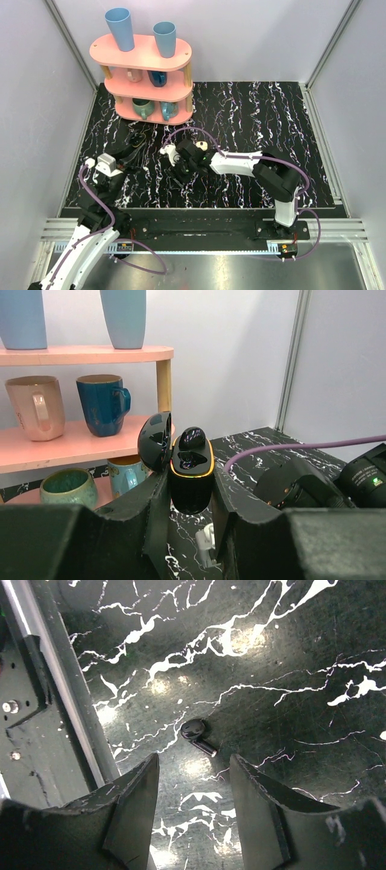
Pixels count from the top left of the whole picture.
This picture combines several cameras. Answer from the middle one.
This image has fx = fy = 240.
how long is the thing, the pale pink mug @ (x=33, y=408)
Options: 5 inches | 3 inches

5 inches

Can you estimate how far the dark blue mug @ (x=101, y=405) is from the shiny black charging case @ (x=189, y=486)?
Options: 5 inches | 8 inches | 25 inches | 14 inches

14 inches

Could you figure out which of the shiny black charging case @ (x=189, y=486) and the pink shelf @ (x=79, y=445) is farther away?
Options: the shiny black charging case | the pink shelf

the pink shelf

